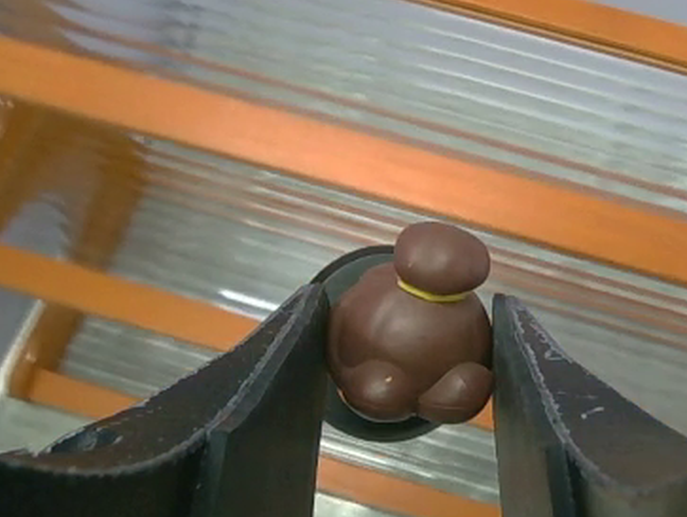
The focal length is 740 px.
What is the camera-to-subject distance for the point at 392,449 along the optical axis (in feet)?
1.645

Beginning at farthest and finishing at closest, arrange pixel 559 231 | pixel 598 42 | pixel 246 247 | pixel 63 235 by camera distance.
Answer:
pixel 246 247 > pixel 63 235 > pixel 598 42 > pixel 559 231

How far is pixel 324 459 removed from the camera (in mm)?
483

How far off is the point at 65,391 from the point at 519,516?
0.461 m

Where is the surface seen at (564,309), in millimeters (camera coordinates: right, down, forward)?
(162, 37, 528)

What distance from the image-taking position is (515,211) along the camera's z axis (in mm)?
242

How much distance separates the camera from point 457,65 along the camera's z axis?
287mm

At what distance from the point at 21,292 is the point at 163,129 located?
170 mm

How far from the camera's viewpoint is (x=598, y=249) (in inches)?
9.37

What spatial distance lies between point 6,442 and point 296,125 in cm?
37.3

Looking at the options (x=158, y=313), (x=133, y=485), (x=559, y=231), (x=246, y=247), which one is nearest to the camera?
(x=133, y=485)

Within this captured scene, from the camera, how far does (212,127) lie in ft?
0.855

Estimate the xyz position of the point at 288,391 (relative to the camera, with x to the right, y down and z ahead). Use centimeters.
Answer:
(-0.7, 1.8, 10.7)

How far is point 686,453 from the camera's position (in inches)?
2.74

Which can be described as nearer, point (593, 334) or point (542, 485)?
point (542, 485)

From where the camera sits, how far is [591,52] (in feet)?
0.886

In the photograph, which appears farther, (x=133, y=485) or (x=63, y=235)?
(x=63, y=235)

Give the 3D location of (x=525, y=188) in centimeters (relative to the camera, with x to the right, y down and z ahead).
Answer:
(6.1, -2.4, 24.3)

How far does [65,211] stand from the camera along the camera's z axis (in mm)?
484

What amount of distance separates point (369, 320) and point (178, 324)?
26.6 cm

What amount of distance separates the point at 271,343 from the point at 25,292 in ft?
1.020

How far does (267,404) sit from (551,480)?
3.8cm

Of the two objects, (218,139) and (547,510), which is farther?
(218,139)
